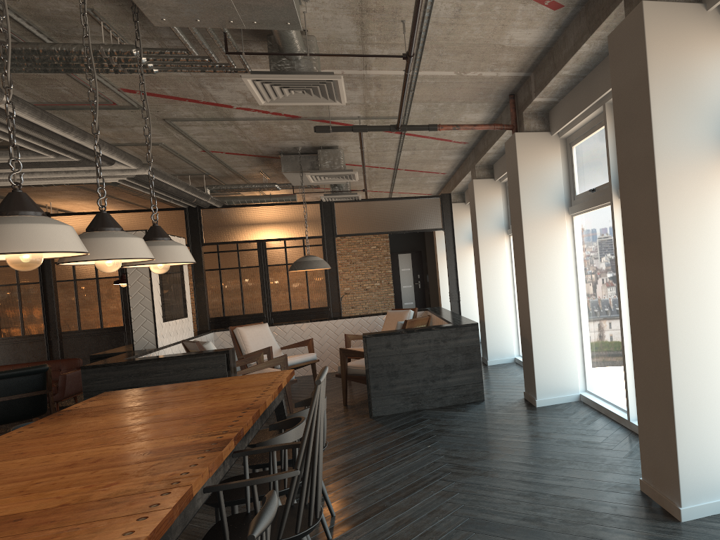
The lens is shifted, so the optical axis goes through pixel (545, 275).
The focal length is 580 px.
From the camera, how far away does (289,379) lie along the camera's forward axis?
153 inches

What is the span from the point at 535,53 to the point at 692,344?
9.56 ft

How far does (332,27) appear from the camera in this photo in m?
3.96

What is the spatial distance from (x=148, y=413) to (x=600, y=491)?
2.48 meters

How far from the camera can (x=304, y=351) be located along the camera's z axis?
8868 mm

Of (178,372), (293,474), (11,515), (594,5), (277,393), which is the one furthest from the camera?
(178,372)

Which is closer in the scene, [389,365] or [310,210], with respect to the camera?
[389,365]

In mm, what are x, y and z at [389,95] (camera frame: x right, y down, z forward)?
(-1488, -1713, 5546)

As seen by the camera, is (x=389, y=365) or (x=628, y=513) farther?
(x=389, y=365)

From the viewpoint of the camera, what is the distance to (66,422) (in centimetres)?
294

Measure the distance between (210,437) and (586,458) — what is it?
245 cm

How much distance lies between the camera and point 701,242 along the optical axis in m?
3.05

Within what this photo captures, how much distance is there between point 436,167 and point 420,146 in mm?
1677

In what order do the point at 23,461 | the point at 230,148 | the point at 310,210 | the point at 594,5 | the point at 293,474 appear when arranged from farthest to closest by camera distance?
the point at 310,210 → the point at 230,148 → the point at 594,5 → the point at 23,461 → the point at 293,474

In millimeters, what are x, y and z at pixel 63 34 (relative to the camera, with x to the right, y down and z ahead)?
(-3085, -1541, 3738)

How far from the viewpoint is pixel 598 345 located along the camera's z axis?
550 centimetres

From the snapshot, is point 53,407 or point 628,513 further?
point 53,407

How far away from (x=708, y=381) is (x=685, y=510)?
667 millimetres

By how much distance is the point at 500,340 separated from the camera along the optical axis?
27.7 feet

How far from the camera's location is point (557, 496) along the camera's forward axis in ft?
11.4

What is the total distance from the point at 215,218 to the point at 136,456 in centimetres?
808

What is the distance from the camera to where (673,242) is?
3.01m

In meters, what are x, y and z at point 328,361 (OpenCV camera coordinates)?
(-3.33, 1.30, 8.96)
